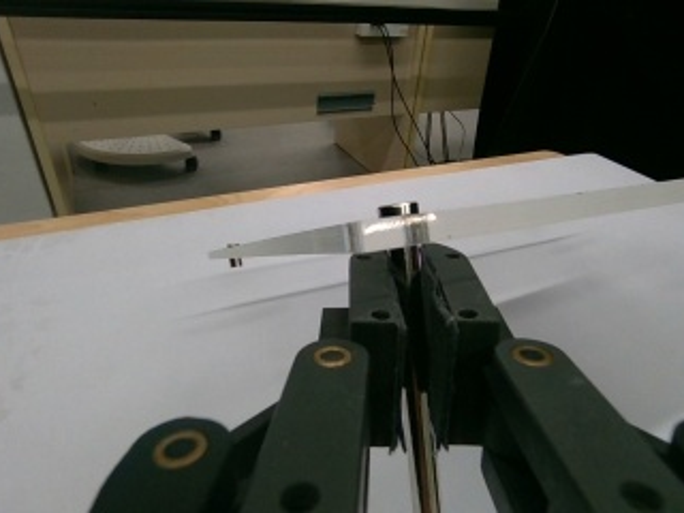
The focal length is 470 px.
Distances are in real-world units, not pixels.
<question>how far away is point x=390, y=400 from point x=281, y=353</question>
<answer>About 26.0cm apart.</answer>
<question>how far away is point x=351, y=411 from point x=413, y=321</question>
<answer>About 3.7cm apart.</answer>
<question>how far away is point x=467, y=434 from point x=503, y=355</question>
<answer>About 1.9cm apart.</answer>
